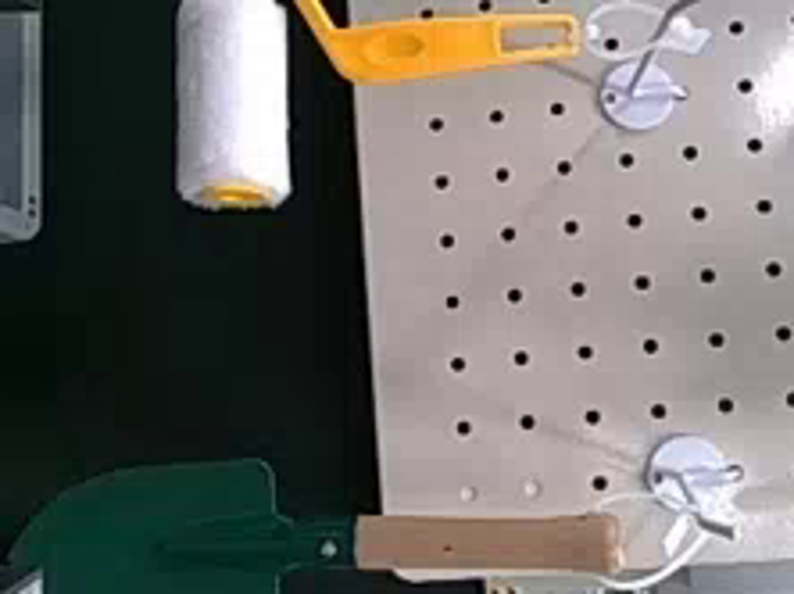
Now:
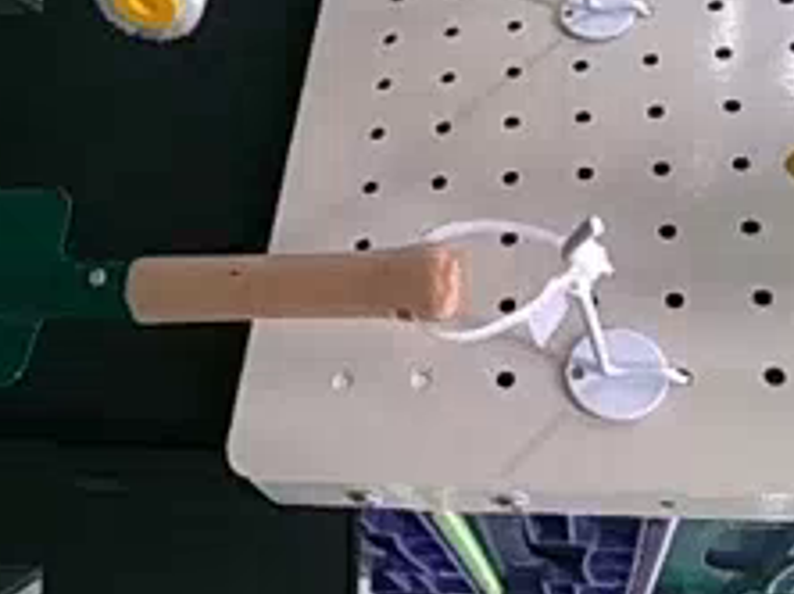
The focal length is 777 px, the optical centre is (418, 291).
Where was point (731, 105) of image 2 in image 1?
[763, 205]
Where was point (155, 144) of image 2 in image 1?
[212, 232]
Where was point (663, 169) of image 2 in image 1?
[709, 277]
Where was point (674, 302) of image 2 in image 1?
[725, 407]
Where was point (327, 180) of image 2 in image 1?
[410, 294]
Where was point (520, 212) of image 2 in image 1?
[591, 326]
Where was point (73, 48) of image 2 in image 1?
[81, 111]
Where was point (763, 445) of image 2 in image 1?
out of view
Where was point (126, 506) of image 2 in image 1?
[291, 578]
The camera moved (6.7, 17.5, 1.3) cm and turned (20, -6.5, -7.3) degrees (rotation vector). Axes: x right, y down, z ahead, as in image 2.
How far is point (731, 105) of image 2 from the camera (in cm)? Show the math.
Match in image 1: (763, 205)
Lens distortion: small
With the camera's turn undone = (763, 205) rotated by (-20, 6.5, 7.3) degrees = (880, 539)
Disparity in y = 539 − 105 = 434 px
Pixels from centre = 539 − 291 = 248 px
Depth = (focal length × move down − pixels from centre × move ahead) / disparity = (777 × 17.5 − 248 × 1.3) / 434 = (13597.5 − 322.4) / 434 = 13275.1 / 434 = 30.6 cm
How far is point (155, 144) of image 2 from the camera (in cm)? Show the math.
Match in image 1: (212, 232)
Lens distortion: small
With the camera's turn undone = (212, 232) rotated by (-20, 6.5, 7.3) degrees = (292, 486)
Disparity in y = 486 − 144 = 342 px
Pixels from centre = 486 − 291 = 195 px
Depth = (focal length × move down − pixels from centre × move ahead) / disparity = (777 × 17.5 − 195 × 1.3) / 342 = (13597.5 − 253.5) / 342 = 13344 / 342 = 39.0 cm
